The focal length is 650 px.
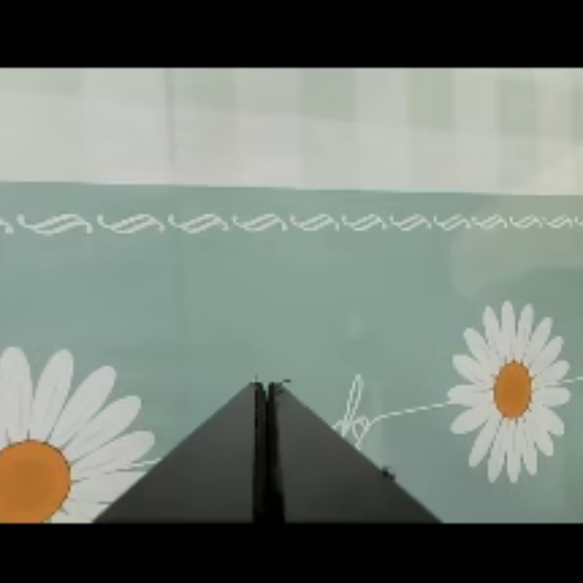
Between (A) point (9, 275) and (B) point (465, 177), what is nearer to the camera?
(A) point (9, 275)

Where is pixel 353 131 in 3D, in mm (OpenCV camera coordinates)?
(37, -95, 389)

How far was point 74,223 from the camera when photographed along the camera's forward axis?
0.300 meters

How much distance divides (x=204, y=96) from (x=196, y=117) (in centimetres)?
1.3

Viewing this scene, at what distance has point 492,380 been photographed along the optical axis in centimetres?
45.0

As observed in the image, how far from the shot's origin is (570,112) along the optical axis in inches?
19.65

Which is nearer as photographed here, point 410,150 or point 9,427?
point 9,427

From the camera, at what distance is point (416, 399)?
411mm

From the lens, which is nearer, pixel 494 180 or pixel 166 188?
pixel 166 188

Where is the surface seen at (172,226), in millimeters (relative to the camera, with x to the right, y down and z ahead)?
(-60, -33, 326)

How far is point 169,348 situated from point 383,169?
0.174 meters

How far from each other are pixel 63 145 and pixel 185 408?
0.139 m

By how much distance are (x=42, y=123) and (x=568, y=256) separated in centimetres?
38.3

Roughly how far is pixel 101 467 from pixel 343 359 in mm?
149

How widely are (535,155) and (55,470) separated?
0.384 meters

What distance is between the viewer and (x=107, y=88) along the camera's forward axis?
31.0cm

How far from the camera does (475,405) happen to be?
44.0cm

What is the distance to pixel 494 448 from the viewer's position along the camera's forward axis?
450 millimetres

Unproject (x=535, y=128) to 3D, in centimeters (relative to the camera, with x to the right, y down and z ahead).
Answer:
(17.6, -11.8, 47.8)

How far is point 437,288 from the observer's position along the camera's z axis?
16.68 inches

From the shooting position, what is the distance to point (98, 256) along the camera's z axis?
1.002 feet
